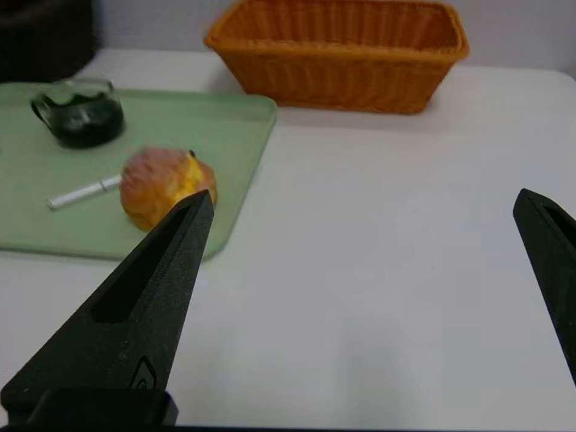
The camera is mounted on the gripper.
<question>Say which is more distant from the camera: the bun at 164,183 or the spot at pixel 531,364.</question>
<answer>the bun at 164,183</answer>
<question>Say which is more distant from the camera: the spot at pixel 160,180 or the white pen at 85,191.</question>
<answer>the white pen at 85,191</answer>
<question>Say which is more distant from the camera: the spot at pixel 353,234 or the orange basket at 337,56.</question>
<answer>the orange basket at 337,56</answer>
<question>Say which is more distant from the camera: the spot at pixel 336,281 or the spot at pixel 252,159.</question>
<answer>the spot at pixel 252,159</answer>
